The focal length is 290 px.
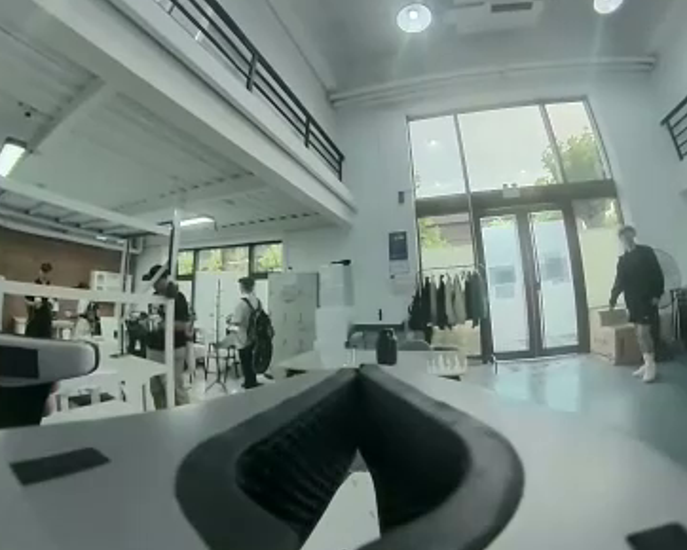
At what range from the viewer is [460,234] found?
14.162 feet

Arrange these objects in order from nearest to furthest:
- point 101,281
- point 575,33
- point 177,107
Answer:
point 177,107, point 575,33, point 101,281

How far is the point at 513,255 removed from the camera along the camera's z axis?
4048 mm

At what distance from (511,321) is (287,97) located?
461.1 centimetres

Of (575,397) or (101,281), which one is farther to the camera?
(101,281)

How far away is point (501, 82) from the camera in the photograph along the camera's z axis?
4.021 meters

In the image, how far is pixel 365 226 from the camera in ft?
15.241

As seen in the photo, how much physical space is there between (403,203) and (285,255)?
2256 millimetres

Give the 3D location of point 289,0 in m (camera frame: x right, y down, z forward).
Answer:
(-0.887, -4.007, 3.063)

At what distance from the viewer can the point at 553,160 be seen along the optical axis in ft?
12.557

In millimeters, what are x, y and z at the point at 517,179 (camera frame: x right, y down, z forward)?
(2860, -1503, 4038)

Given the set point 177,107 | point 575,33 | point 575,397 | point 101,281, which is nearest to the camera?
point 177,107

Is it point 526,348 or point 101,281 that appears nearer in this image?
point 526,348

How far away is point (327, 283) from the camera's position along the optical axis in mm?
4464

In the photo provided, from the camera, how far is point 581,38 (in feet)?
10.061

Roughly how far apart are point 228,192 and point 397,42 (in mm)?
4111

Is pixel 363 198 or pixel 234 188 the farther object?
pixel 363 198

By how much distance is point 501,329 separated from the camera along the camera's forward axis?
4.038 meters

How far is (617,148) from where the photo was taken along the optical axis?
3202mm

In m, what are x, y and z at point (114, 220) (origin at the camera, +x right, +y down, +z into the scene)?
(-1.282, -0.255, 1.360)

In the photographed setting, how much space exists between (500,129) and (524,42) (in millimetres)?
1801

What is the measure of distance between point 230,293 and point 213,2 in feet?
16.155

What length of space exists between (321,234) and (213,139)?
298.6 cm
